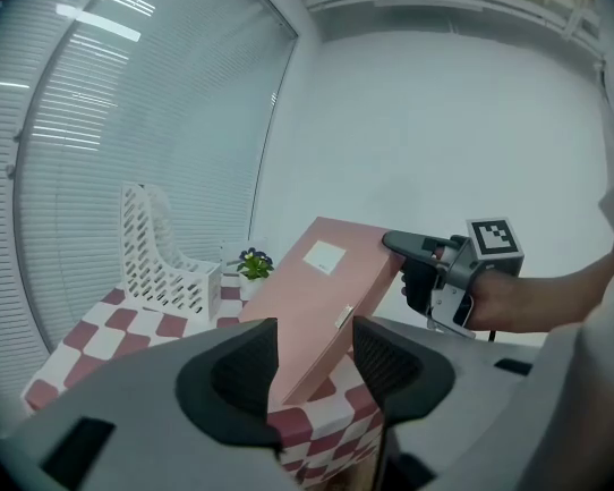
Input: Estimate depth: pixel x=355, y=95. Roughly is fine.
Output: about 34 in
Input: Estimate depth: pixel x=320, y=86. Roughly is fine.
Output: about 39 in
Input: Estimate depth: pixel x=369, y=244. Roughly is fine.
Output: about 10 in
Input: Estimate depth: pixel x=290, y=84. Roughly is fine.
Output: about 35 in
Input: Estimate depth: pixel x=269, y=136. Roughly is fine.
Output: about 36 in
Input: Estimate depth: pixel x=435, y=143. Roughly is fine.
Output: about 26 in
